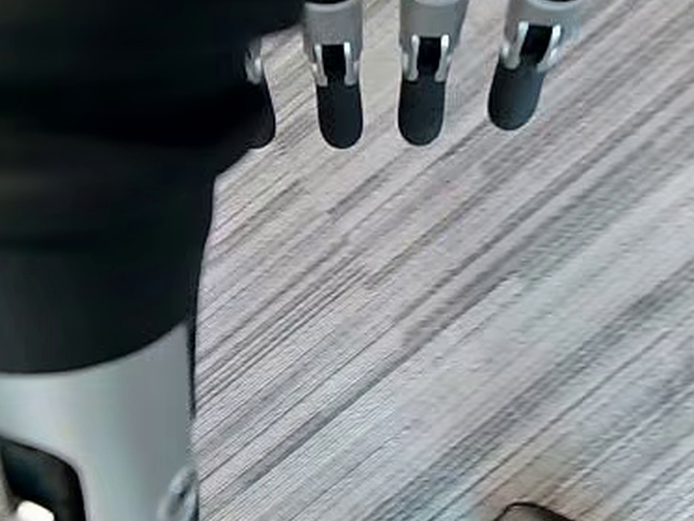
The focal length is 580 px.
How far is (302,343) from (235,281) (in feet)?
0.344

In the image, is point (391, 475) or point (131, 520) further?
point (391, 475)

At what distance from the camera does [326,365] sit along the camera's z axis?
0.595 metres

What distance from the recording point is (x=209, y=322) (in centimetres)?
63.5

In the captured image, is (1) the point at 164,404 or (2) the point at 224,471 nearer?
(1) the point at 164,404

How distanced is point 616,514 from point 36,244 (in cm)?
57.8

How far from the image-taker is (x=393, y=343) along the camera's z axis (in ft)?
1.923

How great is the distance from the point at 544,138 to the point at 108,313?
60.7cm

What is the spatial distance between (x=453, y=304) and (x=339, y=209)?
15.8cm

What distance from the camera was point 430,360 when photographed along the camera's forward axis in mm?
574

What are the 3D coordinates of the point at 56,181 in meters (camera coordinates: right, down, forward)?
(-0.023, -0.006, 0.045)

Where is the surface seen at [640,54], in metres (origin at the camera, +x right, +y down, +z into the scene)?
(0.294, -0.205, 0.604)

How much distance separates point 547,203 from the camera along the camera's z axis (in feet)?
1.922

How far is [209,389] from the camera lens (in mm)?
617

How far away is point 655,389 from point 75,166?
0.580 metres

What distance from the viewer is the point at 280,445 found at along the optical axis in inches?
23.14

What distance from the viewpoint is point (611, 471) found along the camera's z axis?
524mm

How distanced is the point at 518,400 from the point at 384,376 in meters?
0.125

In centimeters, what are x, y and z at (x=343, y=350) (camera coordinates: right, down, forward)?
(-0.3, 9.3, 59.5)

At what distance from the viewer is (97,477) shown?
6.4 centimetres
